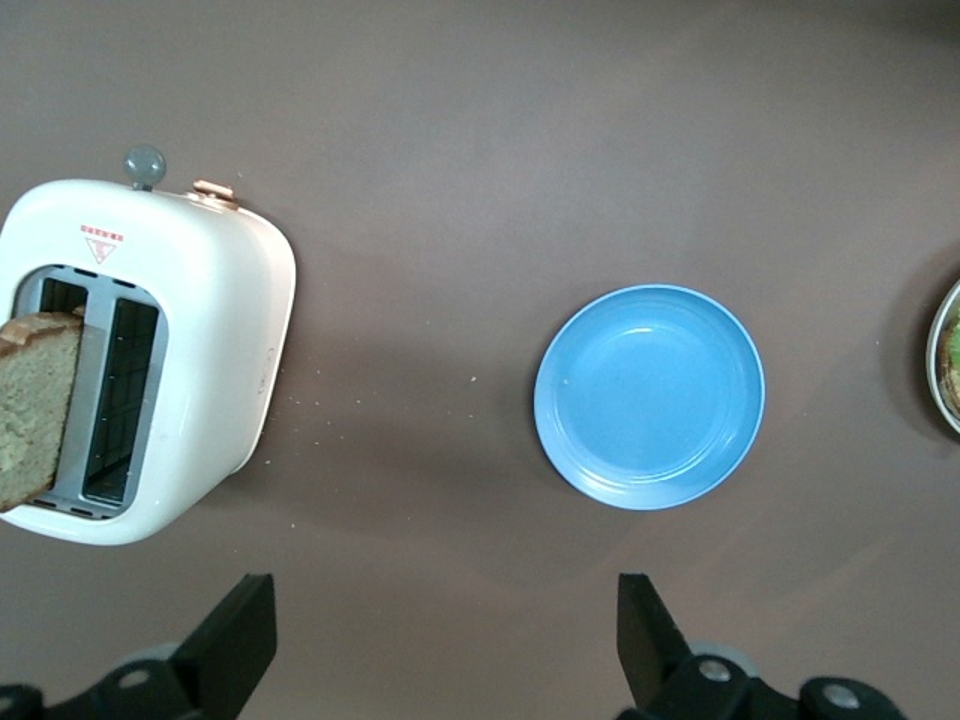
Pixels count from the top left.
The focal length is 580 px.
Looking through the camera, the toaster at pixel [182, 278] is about 0.33 metres away.
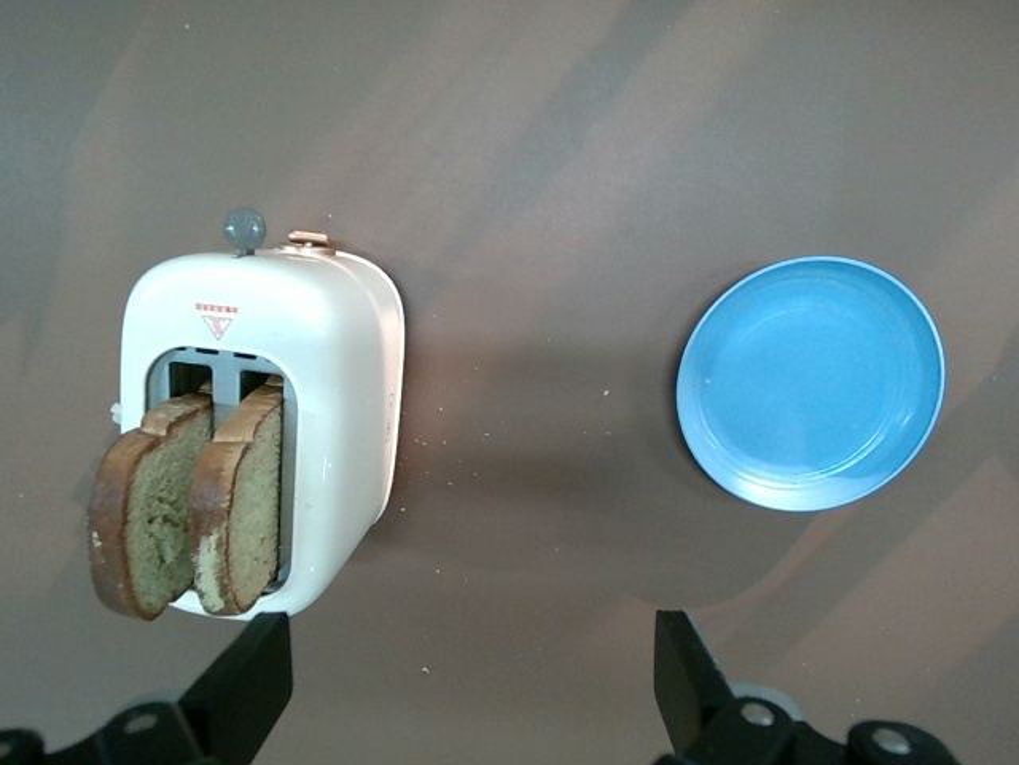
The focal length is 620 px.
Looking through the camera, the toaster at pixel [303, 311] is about 0.34 metres away.
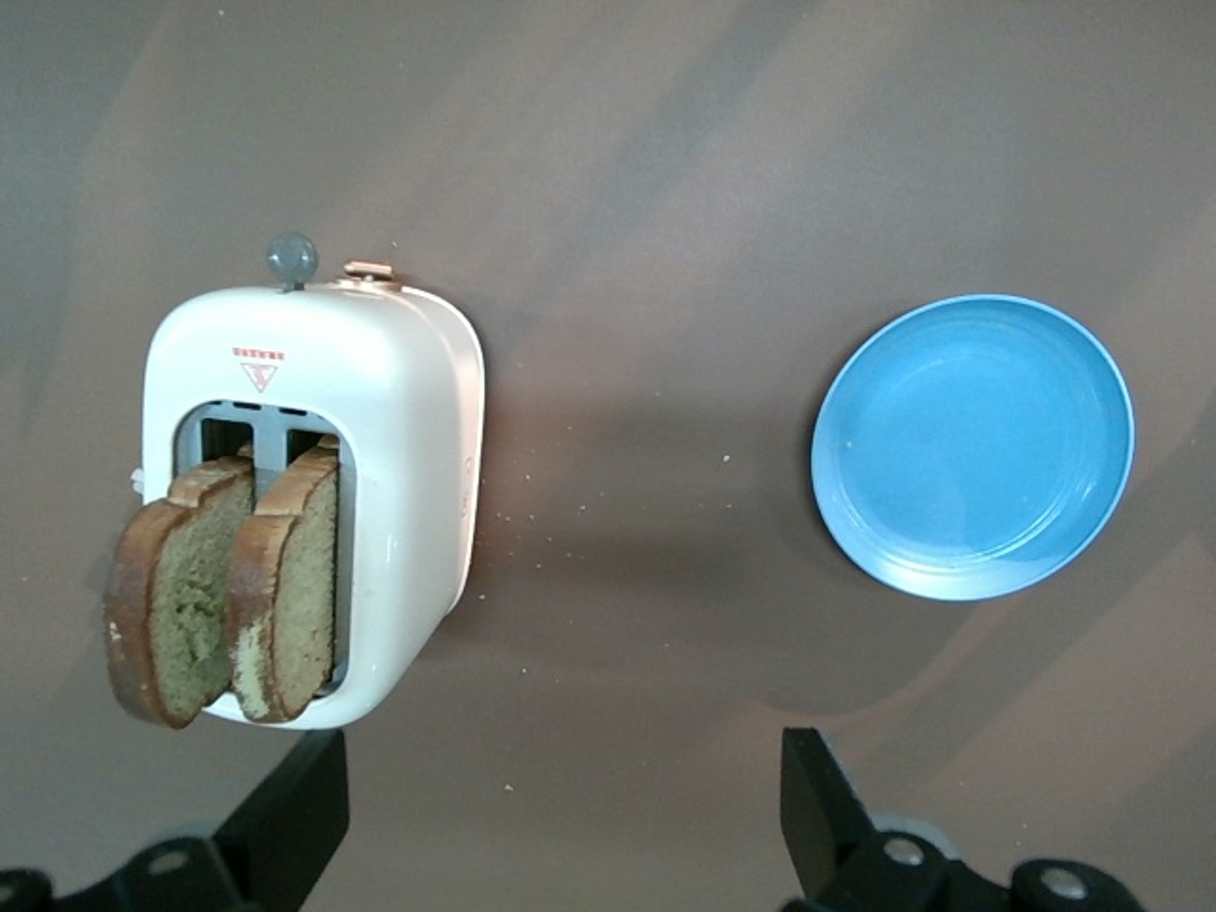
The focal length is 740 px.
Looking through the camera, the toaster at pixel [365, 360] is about 0.33 metres away.
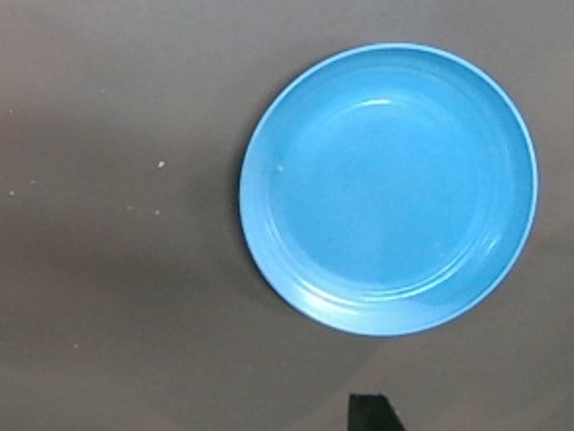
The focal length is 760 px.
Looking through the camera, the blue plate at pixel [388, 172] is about 0.52 metres away.
